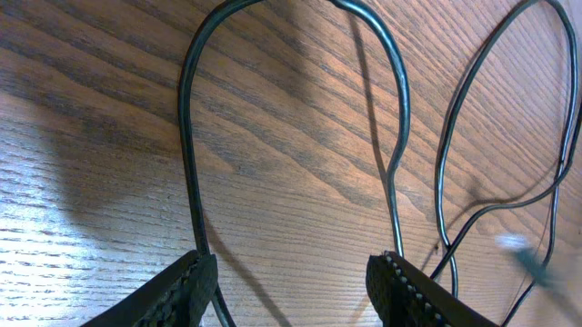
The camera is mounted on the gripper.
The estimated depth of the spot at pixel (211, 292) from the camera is 8 centimeters.
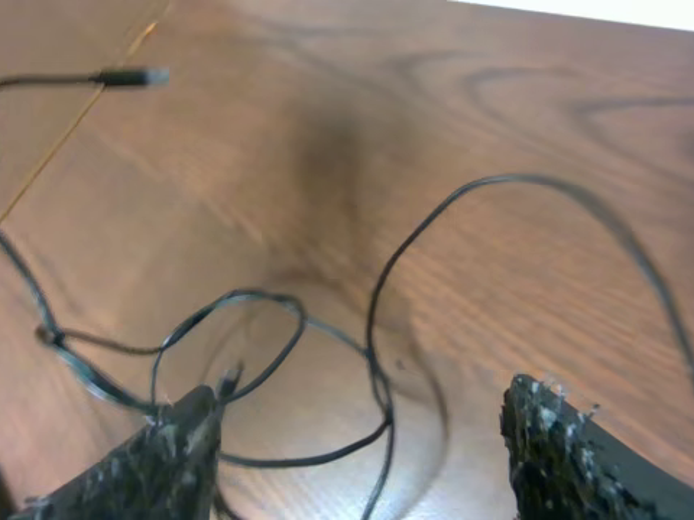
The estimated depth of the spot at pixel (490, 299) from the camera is 38 centimeters.
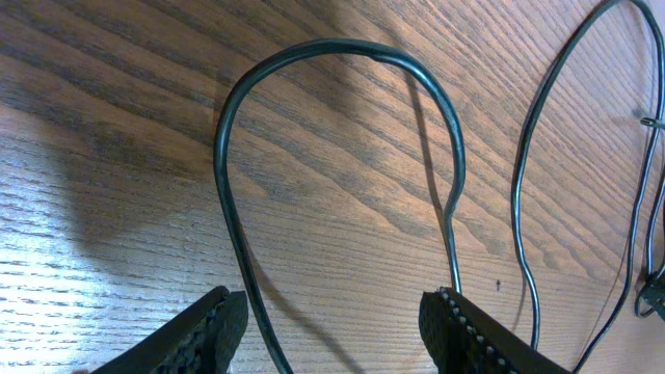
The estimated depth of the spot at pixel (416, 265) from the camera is 19 centimeters.
